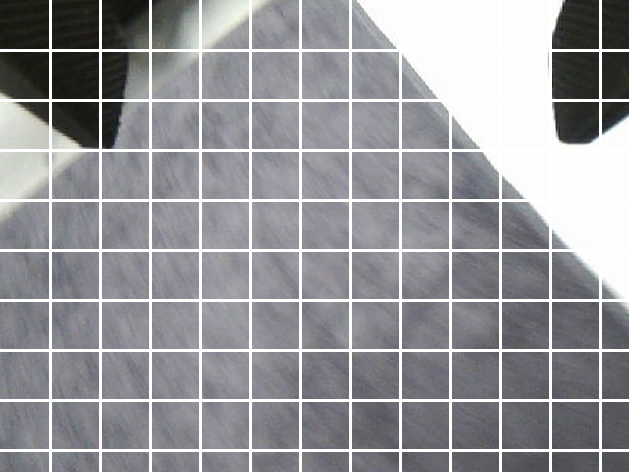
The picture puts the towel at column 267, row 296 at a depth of 28.2 cm.
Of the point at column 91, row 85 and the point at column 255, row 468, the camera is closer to the point at column 91, row 85.
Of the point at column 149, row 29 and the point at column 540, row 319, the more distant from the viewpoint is the point at column 149, row 29.
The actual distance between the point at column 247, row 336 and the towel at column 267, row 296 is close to 1.9 cm.
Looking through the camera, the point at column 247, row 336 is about 28.0 cm away.
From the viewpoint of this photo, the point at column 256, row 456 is 26.1 cm away.
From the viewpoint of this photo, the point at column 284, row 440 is 25.8 cm away.
